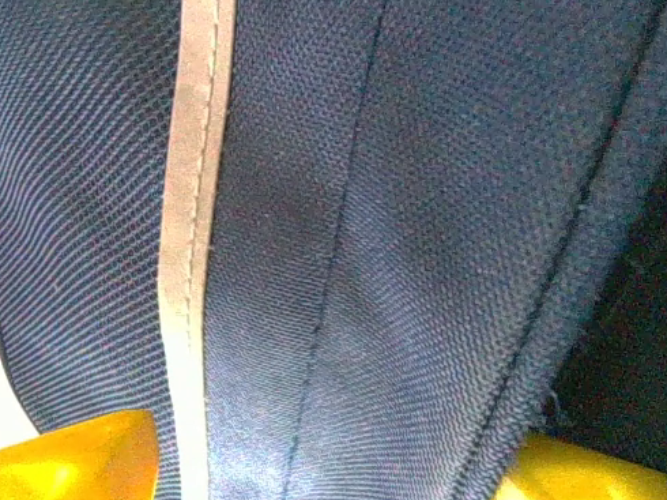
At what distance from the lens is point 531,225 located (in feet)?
0.206

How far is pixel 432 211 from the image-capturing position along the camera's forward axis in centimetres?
7.2

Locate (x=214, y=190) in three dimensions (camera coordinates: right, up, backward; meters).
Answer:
(-0.021, 0.010, -0.092)

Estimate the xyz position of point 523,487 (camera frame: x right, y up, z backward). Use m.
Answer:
(0.024, -0.029, -0.068)

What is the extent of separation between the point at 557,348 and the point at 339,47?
0.047 meters

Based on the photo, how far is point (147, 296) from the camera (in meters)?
0.108

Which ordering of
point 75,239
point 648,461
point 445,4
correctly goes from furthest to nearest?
point 75,239 → point 648,461 → point 445,4

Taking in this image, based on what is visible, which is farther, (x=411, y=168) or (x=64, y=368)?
(x=64, y=368)

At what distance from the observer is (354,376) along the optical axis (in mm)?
89

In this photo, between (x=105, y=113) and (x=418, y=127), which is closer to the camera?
(x=418, y=127)

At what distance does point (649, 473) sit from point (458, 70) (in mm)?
58

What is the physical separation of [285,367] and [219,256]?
2.3 centimetres

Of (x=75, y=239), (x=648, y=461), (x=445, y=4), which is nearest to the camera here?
(x=445, y=4)

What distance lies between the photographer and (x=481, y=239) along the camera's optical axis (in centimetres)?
6.7

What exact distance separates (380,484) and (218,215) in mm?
54

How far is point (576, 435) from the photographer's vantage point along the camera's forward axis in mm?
90

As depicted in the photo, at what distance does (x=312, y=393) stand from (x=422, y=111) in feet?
0.176

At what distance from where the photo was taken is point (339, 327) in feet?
0.301

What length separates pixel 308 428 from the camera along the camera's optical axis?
100mm

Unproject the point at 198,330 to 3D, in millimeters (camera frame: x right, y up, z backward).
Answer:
(-27, -16, -104)

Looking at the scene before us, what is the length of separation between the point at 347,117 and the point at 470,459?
0.163 ft

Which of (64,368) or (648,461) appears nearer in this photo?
(648,461)

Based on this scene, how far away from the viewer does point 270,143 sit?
3.29 inches
